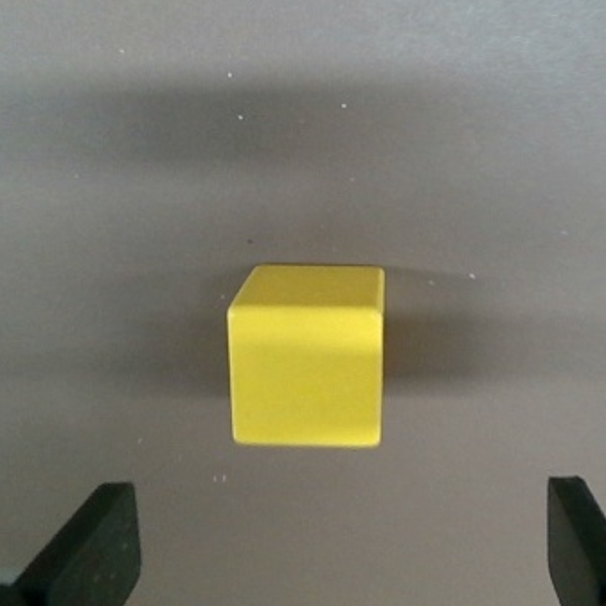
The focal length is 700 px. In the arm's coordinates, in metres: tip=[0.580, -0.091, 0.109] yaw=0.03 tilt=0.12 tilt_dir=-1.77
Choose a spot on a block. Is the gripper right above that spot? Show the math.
Block: at (306, 322)
Going straight down, the gripper lands at: (359, 379)
Error right in the image ≈ -0.016 m
Error up in the image ≈ 0.020 m
Image right, in the arm's axes = (cos(yaw), sin(yaw)) = (cos(0.03), sin(0.03)) = (1.000, 0.030)
Image up, in the arm's axes = (-sin(yaw), cos(yaw)) = (-0.030, 1.000)
Move = error right × image right + error up × image up = -0.016 × (1.000, 0.030) + 0.020 × (-0.030, 1.000) = (-0.017, 0.020) m
Goal = tip + move = (0.580, -0.091) + (-0.017, 0.020) = (0.563, -0.071) m
Length of the move = √((-0.017)² + 0.020²) = 0.026 m
Lined up (within 0.02 m)? 0.026 ≥ 0.02, so no
